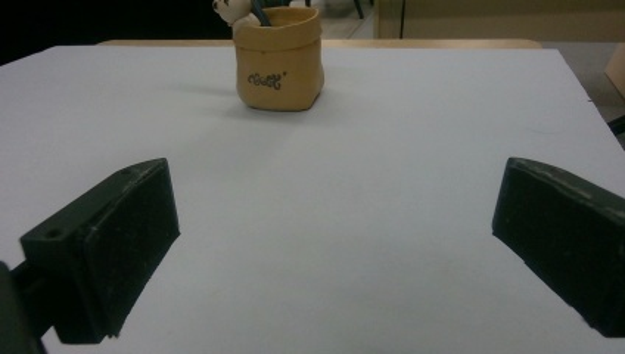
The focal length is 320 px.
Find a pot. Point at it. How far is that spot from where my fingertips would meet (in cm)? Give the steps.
Where the fingertips would meet: pixel (337, 195), depth ≈ 11.2 cm
Pot: pixel (280, 65), depth ≈ 27.4 cm
Forward = object depth − fingertip depth = 27.4 − 11.2 = 16.2 cm
Right of the fingertips ≈ -3.6 cm
Down from the fingertips ≈ -10.2 cm
Total distance = √(forward² + right² + down²) = √(16.2² + (-3.6)² + (-10.2)²) = 19.5 cm
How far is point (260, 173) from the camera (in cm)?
23.6
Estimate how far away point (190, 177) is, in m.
0.241
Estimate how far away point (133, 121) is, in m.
0.325
